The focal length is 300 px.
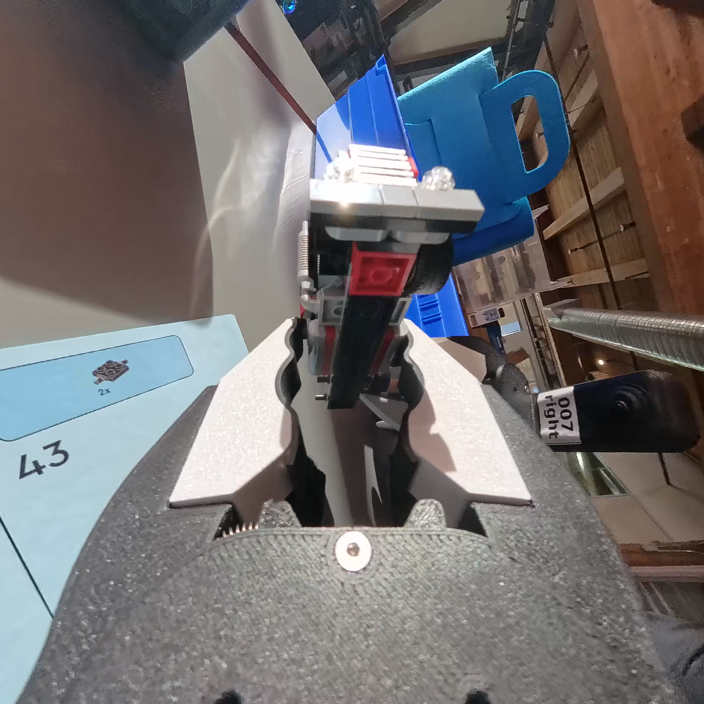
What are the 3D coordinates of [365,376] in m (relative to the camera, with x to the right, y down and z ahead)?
(0.006, 0.010, 0.127)

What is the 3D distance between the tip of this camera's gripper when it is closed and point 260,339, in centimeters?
5.3

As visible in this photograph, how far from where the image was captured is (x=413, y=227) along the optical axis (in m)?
0.069

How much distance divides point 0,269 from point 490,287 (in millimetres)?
1866

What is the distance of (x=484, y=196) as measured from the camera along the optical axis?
1.713ft

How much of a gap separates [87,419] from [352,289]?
0.084m

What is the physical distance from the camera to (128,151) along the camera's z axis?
0.395ft

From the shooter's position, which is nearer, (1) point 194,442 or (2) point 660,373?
(1) point 194,442

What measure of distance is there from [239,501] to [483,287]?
1.851 m

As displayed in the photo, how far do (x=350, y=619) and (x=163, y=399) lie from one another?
3.68 inches

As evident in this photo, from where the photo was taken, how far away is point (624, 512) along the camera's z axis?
390.9 cm

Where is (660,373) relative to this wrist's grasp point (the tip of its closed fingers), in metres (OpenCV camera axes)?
(0.172, 0.028, 0.013)

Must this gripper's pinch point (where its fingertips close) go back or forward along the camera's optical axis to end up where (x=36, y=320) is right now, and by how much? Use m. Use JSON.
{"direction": "back", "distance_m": 0.072}

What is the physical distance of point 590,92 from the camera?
3.802 metres

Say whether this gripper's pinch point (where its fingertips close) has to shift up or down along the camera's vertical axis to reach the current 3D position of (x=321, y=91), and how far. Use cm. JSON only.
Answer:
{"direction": "up", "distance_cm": 38.6}

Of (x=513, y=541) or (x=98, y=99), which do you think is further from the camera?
(x=98, y=99)

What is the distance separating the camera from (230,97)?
0.207 m

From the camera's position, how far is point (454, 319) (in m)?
0.385

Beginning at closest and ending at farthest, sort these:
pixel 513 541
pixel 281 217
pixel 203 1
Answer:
pixel 513 541 < pixel 203 1 < pixel 281 217

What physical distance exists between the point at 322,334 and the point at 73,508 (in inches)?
3.30

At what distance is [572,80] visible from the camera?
444.2cm

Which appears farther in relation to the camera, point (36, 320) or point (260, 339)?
point (260, 339)

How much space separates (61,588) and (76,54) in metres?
0.177

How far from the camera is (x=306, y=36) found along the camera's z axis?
2.786 metres

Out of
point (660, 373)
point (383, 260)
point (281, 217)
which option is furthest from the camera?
point (281, 217)

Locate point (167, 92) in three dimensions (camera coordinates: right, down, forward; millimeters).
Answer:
(-94, -133, 151)

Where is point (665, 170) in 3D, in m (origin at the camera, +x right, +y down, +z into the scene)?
(2.959, -1.716, 2.790)
